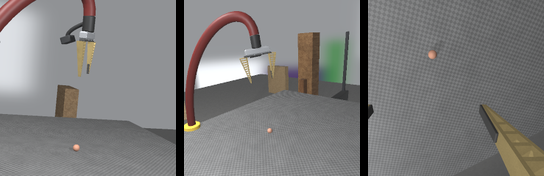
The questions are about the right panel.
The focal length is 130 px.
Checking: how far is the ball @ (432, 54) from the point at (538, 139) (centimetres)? Roughly 210.5 cm.
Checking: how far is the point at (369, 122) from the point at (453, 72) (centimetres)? Roughly 32.4 cm.
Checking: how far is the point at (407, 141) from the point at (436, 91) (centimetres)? Roughly 22.6 cm.
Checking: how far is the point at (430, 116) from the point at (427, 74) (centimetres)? Roughly 15.5 cm.
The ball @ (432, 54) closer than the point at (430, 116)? yes
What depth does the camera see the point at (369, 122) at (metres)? About 0.409 m from the camera.
